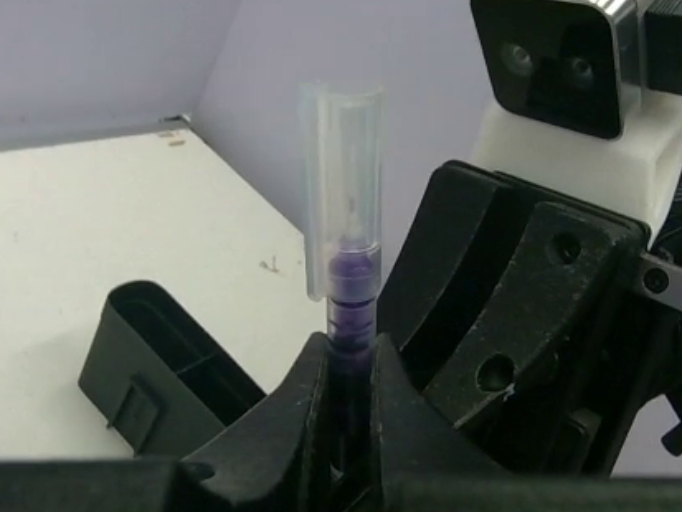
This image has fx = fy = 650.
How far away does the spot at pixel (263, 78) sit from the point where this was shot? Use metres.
Its depth is about 0.906 metres.

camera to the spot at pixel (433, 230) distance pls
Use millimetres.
Somewhere near 168 millimetres.

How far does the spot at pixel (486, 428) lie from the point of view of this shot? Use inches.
Close to 6.0 inches.

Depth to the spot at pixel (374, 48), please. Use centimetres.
Around 80.4 centimetres.

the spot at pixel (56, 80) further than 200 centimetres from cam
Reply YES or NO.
NO

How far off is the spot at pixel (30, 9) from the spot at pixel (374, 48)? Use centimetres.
Estimated: 37.8 centimetres.

